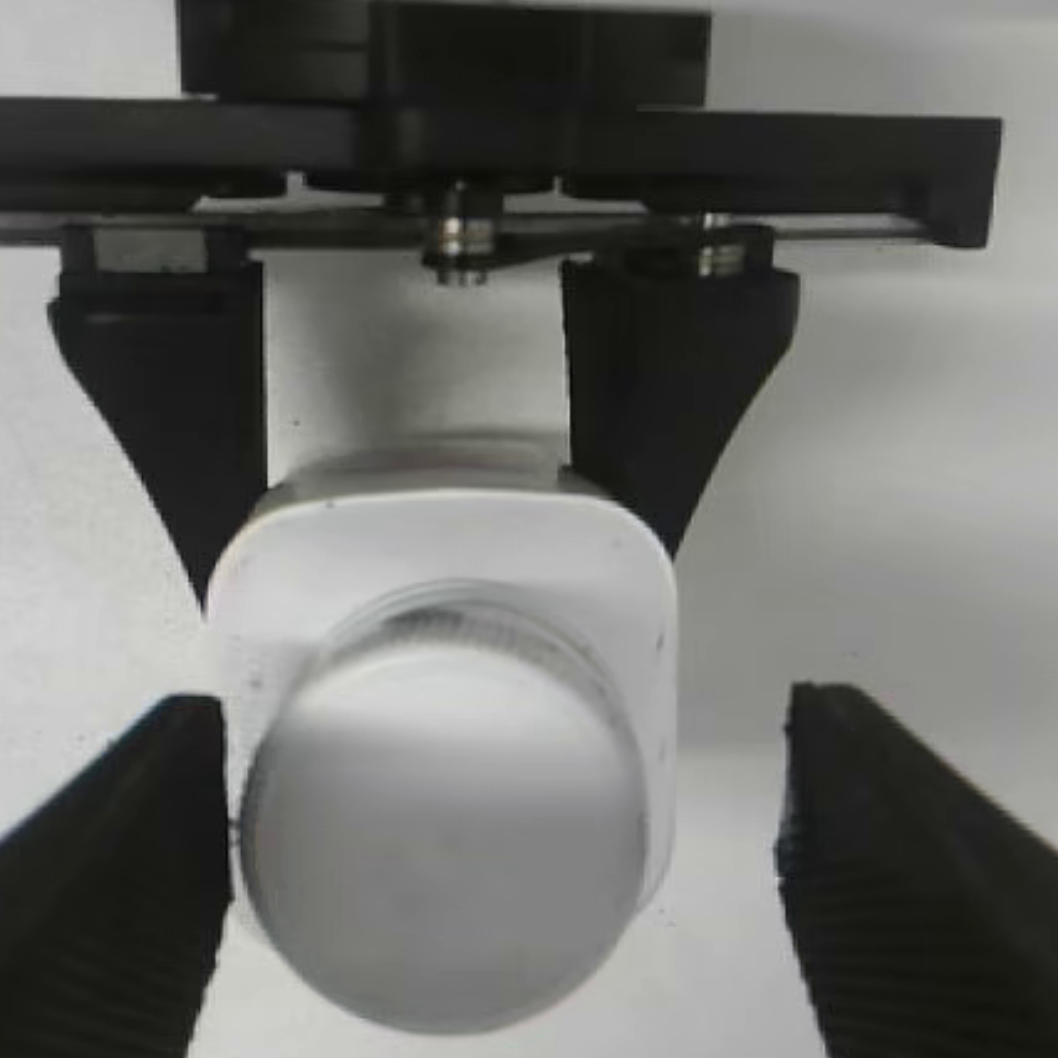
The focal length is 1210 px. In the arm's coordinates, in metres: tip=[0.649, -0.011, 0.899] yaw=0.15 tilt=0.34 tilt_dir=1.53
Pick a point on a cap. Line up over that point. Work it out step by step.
Cap: pixel (444, 836)
Going straight down, the gripper lands at: (511, 781)
Error right in the picture: about -0.007 m
Error up in the picture: about -0.003 m
Picture right, in the arm's axes = (cos(yaw), sin(yaw)) = (cos(0.15), sin(0.15)) = (0.989, 0.149)
Picture up, in the arm's axes = (-sin(yaw), cos(yaw)) = (-0.149, 0.989)
Move = error right * picture right + error up * picture up = -0.007 * (0.989, 0.149) + (-0.003) * (-0.149, 0.989) = (-0.006, -0.004) m
New position = tip + move = (0.649, -0.011) + (-0.006, -0.004) = (0.643, -0.015) m
Length of the move = sqrt((-0.006)^2 + (-0.004)^2) = 0.007 m
Lined up before moving (within 0.02 m)? 0.007 < 0.02, so yes
